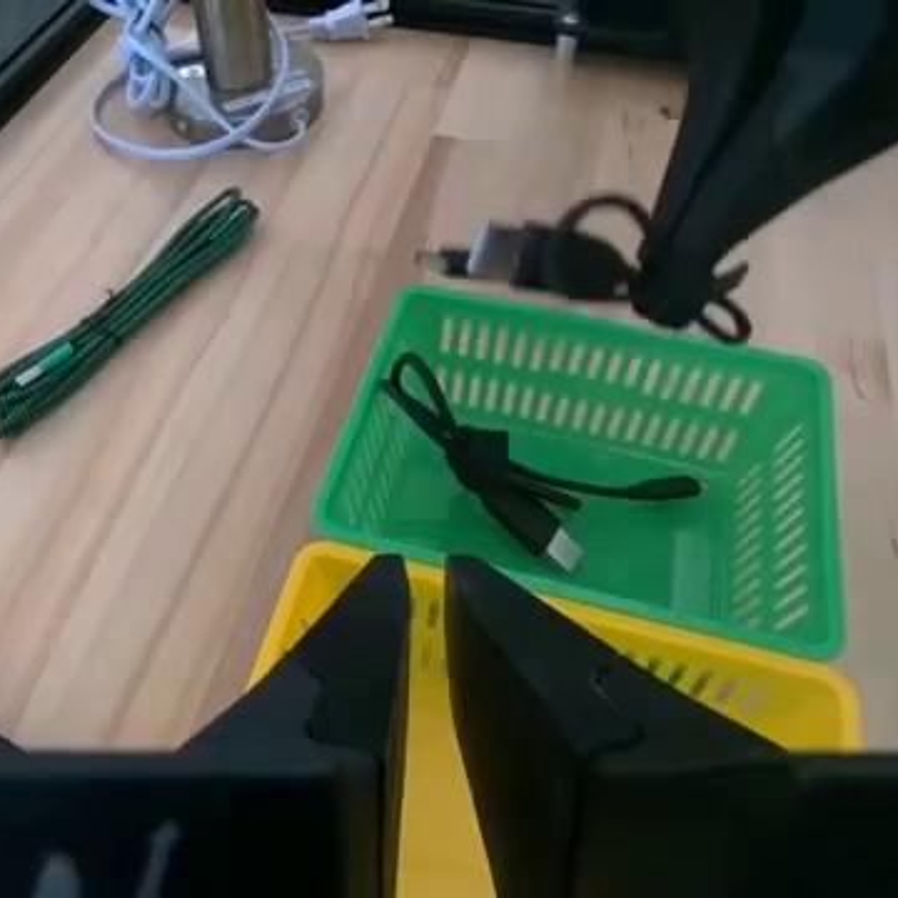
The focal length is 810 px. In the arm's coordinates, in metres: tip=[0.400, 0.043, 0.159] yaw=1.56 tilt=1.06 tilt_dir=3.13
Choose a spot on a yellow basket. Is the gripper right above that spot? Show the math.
Yellow basket: at (784, 697)
Where the gripper would land: (400, 886)
Gap right in the image ~ 0.104 m
Gap up in the image ~ 0.034 m
Image right, in the arm's axes = (cos(yaw), sin(yaw)) = (cos(1.56), sin(1.56)) = (0.011, 1.000)
Image up, in the arm's axes = (-sin(yaw), cos(yaw)) = (-1.000, 0.011)
Move = gap right * image right + gap up * image up = 0.104 * (0.011, 1.000) + 0.034 * (-1.000, 0.011) = (-0.033, 0.104) m
New position = tip + move = (0.400, 0.043) + (-0.033, 0.104) = (0.367, 0.147) m
Length of the move = sqrt((-0.033)**2 + 0.104**2) = 0.109 m
Lined up (within 0.02 m)? 0.109 >= 0.02, so no
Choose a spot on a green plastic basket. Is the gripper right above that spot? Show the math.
Green plastic basket: at (624, 402)
Where the gripper would land: (400, 886)
Gap right in the image ~ 0.090 m
Gap up in the image ~ 0.157 m
Image right, in the arm's axes = (cos(yaw), sin(yaw)) = (cos(1.56), sin(1.56)) = (0.011, 1.000)
Image up, in the arm's axes = (-sin(yaw), cos(yaw)) = (-1.000, 0.011)
Move = gap right * image right + gap up * image up = 0.090 * (0.011, 1.000) + 0.157 * (-1.000, 0.011) = (-0.156, 0.092) m
New position = tip + move = (0.400, 0.043) + (-0.156, 0.092) = (0.244, 0.135) m
Length of the move = sqrt((-0.156)**2 + 0.092**2) = 0.181 m
Lined up (within 0.02 m)? 0.181 >= 0.02, so no
